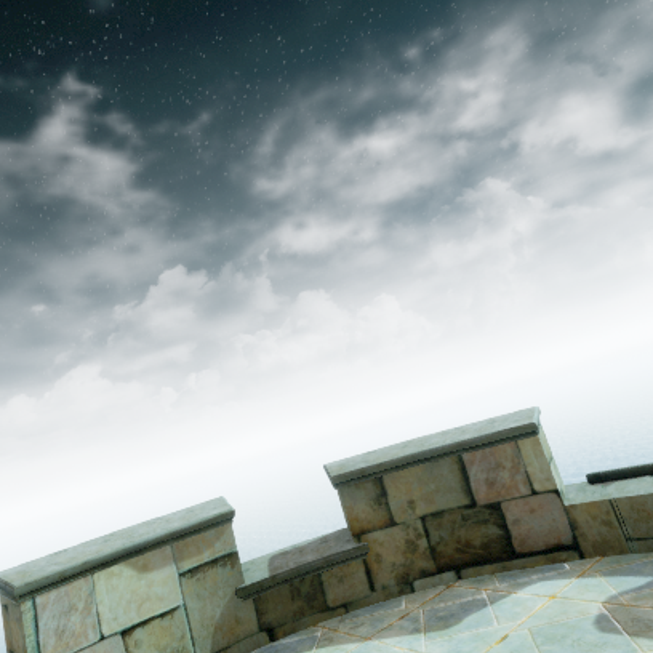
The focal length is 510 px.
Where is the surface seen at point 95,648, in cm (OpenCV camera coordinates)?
(-217, 300, 479)

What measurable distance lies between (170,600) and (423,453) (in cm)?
312

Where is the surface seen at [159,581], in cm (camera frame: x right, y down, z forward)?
(-174, 263, 529)

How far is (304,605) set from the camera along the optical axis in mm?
5792

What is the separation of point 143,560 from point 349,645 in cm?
221

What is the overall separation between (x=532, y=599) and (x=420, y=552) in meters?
1.32

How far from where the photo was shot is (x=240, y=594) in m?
5.56

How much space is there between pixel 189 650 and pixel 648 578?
172 inches

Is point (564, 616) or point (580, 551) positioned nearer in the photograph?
point (564, 616)

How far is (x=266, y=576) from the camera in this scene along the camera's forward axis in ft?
18.8

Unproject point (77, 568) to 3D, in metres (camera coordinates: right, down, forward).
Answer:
(-2.37, 2.30, 4.82)

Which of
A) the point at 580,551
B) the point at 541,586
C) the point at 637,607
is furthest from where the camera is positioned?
the point at 580,551

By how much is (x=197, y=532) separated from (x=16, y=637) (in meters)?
1.80

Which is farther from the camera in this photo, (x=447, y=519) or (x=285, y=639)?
(x=447, y=519)

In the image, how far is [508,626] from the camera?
455 cm

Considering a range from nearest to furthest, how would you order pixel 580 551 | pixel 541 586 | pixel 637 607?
pixel 637 607
pixel 541 586
pixel 580 551

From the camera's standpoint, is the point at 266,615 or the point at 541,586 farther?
the point at 266,615

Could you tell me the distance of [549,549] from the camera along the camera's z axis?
18.6 feet

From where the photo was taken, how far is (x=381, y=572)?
19.5ft

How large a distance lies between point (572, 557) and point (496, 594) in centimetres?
97

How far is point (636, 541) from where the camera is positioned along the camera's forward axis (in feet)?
17.5

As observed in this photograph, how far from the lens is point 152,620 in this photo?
5172 mm

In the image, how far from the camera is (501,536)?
5821 mm
